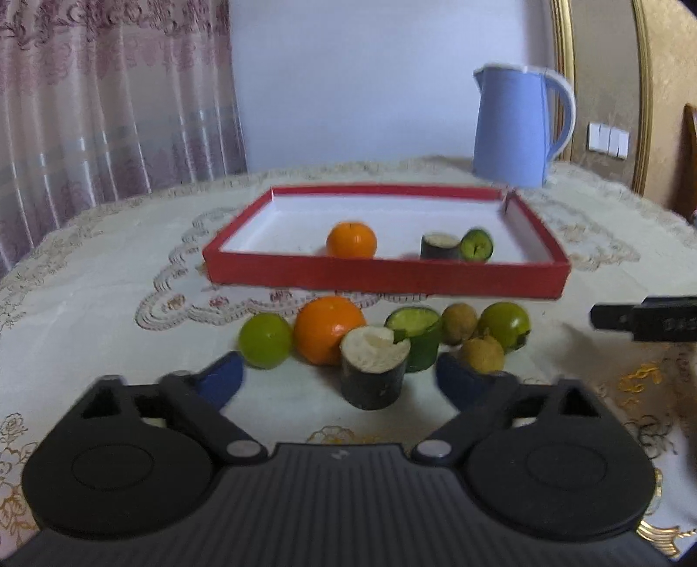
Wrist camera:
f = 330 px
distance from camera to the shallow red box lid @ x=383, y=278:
0.246 m.
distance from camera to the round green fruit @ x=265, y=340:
0.181 m.
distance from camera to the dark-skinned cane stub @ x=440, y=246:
0.249 m.
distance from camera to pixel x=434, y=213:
0.385 m.
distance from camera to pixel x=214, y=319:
0.238 m.
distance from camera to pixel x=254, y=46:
1.021 m.
